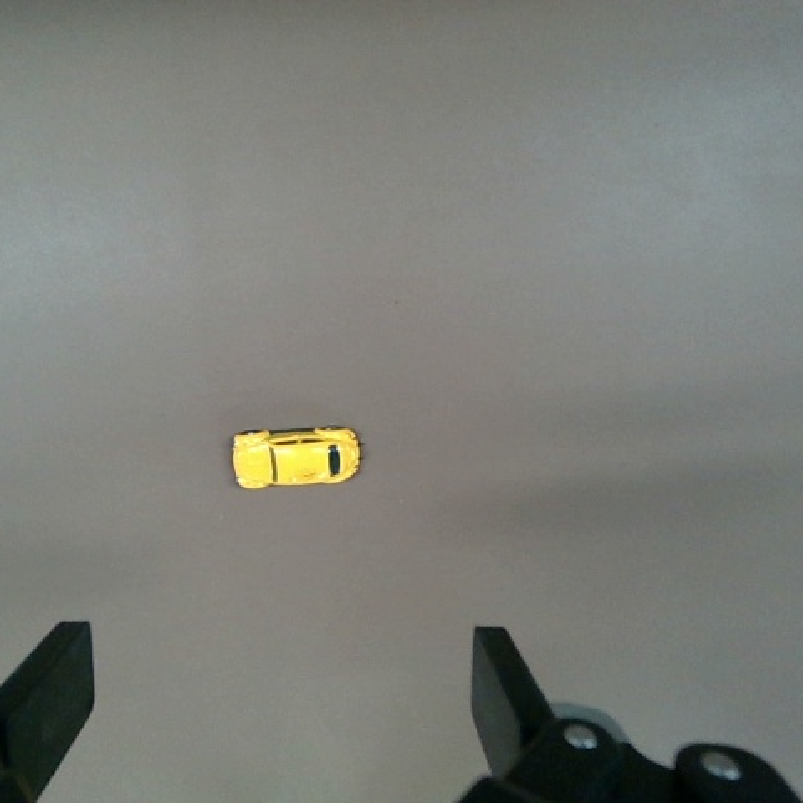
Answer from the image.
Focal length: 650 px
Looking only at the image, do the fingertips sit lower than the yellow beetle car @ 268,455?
Yes.
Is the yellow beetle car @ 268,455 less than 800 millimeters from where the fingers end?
Yes.
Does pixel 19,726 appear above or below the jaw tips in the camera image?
Below.
